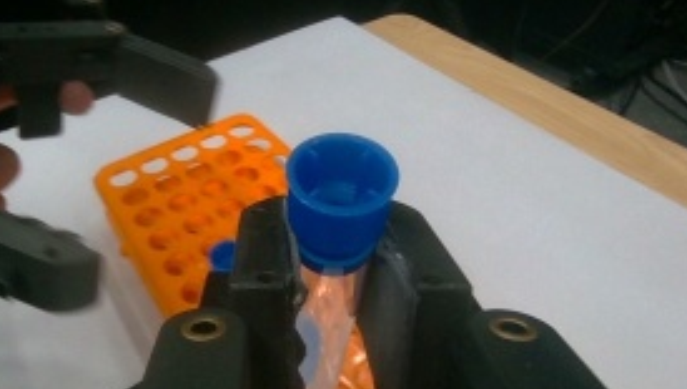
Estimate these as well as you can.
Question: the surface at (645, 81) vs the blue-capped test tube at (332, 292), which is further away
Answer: Checking the surface at (645, 81) against the blue-capped test tube at (332, 292), the farther from the camera turns out to be the surface at (645, 81).

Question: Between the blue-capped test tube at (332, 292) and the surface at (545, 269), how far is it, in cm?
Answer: The real-world distance between the surface at (545, 269) and the blue-capped test tube at (332, 292) is approximately 30.5 centimetres.

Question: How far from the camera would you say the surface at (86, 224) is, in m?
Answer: In camera coordinates, the surface at (86, 224) has a depth of 0.375 metres.

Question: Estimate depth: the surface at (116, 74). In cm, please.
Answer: The estimated depth of the surface at (116, 74) from the camera is 20.2 centimetres.

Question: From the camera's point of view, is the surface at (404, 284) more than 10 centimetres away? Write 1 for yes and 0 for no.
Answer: 0

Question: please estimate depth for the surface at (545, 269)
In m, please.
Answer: The surface at (545, 269) lies at roughly 0.361 metres from the camera.

